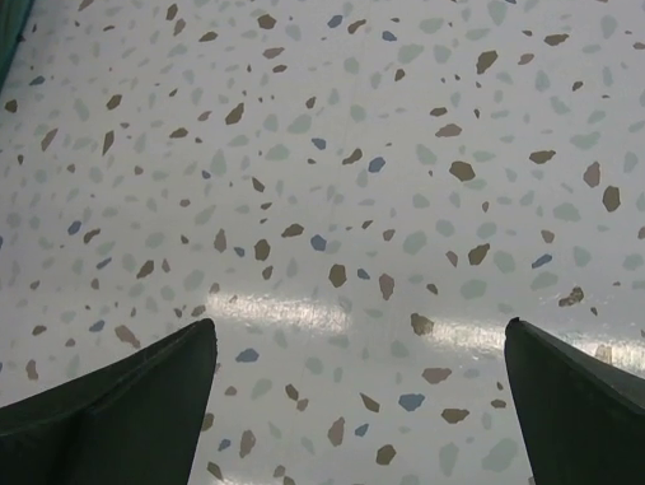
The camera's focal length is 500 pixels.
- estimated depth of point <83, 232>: 0.489m
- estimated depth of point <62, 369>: 0.449m
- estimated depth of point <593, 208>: 0.356m
